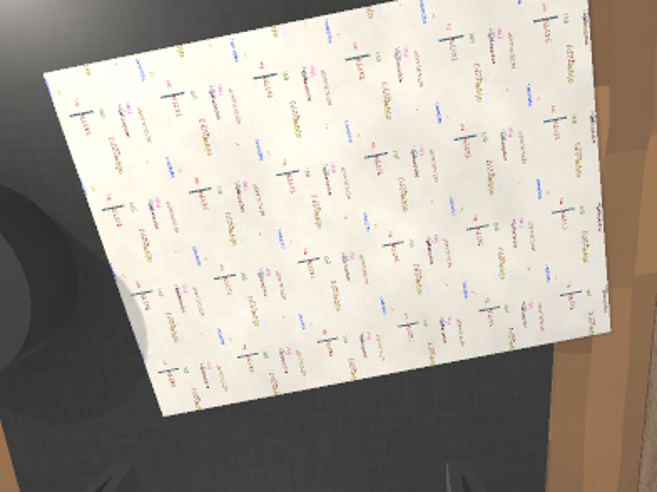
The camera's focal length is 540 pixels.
the point at 30,300 lateral offset from jaws (centimeters; count left as positive)	16.5
Gripper-view vertical move to the sheet of paper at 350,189	up
the point at 9,340 fingertip range (centimeters)	24.0
